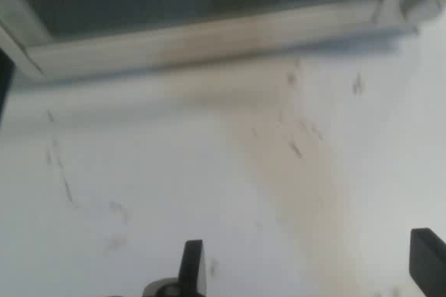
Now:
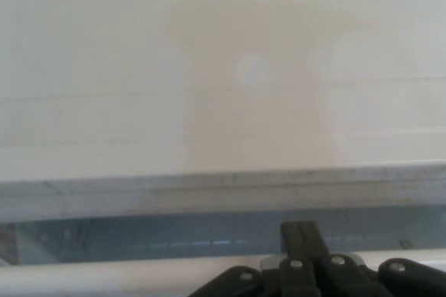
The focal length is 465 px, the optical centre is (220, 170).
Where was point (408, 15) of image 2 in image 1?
out of view
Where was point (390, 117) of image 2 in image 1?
out of view
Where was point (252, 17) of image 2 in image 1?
out of view
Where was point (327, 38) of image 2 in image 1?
out of view
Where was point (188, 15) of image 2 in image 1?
out of view
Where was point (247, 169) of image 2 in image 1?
out of view
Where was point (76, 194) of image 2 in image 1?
out of view
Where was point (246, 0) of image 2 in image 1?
out of view
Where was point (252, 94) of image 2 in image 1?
out of view
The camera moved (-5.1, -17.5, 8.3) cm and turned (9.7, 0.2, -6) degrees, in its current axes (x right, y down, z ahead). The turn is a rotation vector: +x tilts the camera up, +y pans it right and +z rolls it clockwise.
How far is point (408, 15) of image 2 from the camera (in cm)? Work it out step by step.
Match in image 1: out of view, so can't triangulate
Estimated depth ~ 28.6 cm
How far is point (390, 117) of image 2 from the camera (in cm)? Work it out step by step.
Match in image 1: out of view, so can't triangulate
Estimated depth ~ 25.5 cm
